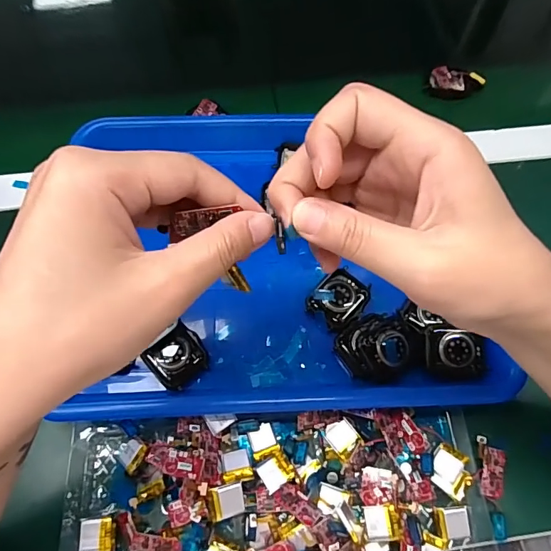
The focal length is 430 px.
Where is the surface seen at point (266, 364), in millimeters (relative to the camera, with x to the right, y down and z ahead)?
(-6, 62, 304)

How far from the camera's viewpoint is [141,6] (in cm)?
111.1

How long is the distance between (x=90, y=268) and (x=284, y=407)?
198 millimetres

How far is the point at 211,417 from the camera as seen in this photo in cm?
28.5

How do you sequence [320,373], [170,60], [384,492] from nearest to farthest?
[384,492]
[320,373]
[170,60]

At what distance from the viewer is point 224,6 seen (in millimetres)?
1071

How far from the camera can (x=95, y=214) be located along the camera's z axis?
0.435 ft

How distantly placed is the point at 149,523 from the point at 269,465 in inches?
3.20

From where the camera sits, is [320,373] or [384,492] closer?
[384,492]

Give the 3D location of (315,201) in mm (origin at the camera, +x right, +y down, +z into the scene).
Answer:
(16, -30, 174)

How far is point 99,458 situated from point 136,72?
123.9 cm

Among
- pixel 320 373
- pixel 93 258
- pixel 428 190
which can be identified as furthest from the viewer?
pixel 320 373

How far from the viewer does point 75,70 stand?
1310 millimetres

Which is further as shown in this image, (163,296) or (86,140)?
(86,140)

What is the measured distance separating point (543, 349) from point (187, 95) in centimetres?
121.6

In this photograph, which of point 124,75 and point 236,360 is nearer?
point 236,360

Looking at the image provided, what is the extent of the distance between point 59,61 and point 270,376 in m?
1.385

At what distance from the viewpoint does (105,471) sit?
29.1 cm

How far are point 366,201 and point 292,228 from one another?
44 mm

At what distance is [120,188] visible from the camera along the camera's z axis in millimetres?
140

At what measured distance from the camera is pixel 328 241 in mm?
172

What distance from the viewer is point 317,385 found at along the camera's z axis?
11.80 inches

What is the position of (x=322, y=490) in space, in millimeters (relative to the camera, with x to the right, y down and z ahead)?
(30, 135, 270)
